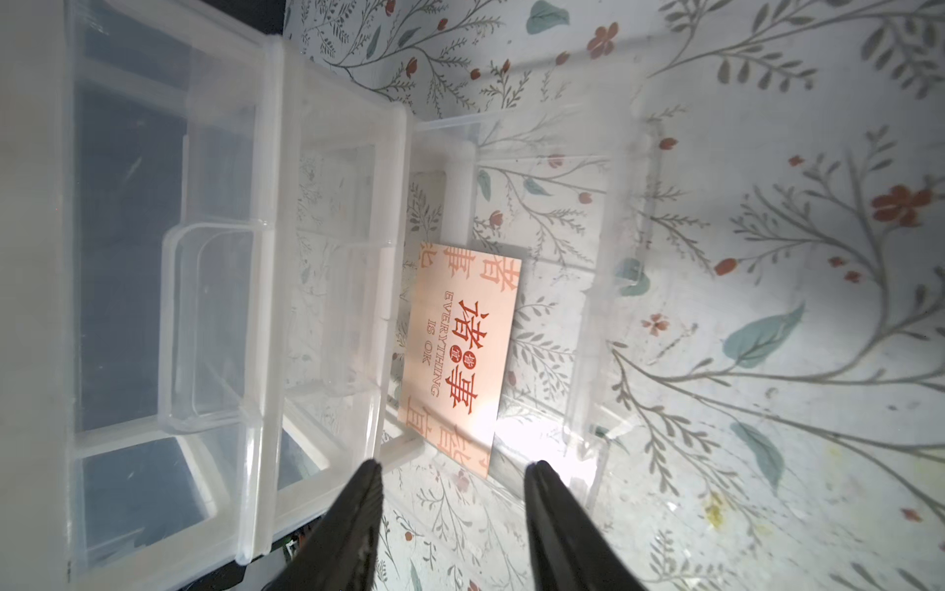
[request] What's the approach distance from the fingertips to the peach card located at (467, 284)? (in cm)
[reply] 15.7
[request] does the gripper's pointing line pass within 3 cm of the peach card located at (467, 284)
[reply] yes
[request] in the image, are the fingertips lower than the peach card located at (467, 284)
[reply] yes
